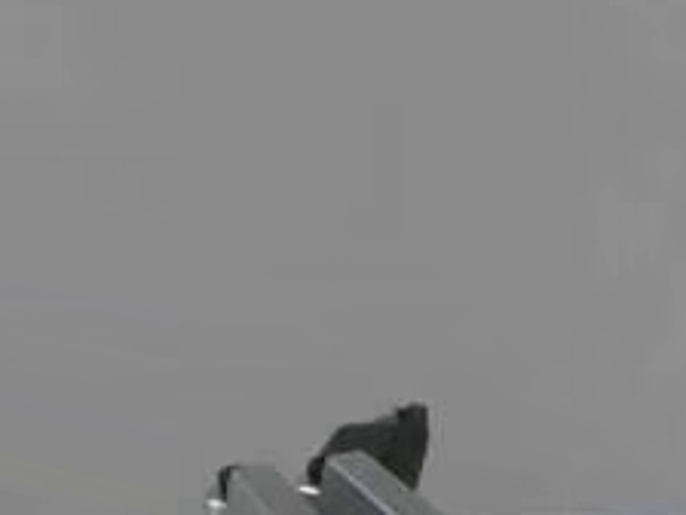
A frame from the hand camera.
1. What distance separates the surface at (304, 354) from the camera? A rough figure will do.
0.65 metres
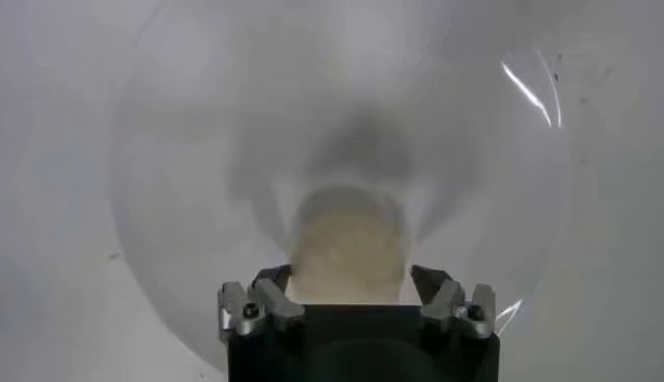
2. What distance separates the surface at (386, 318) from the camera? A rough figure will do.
0.16 metres
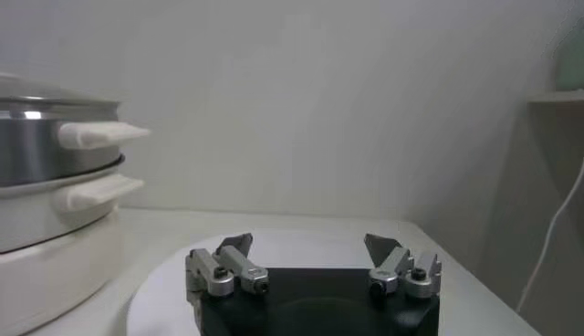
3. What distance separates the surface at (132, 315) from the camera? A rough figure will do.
0.28 metres
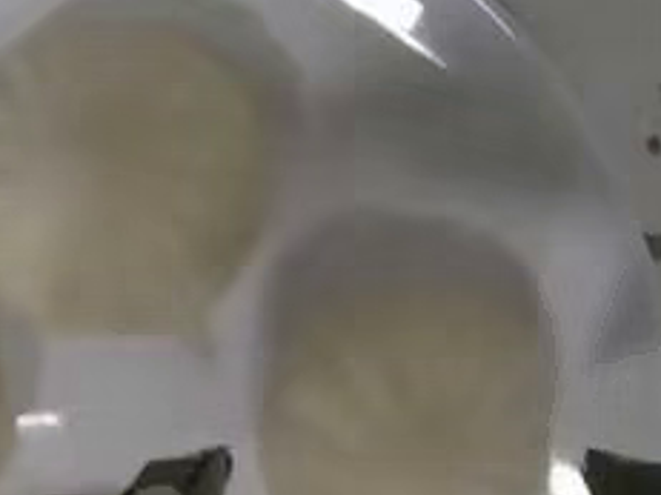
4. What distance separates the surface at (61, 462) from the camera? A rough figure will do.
0.24 metres
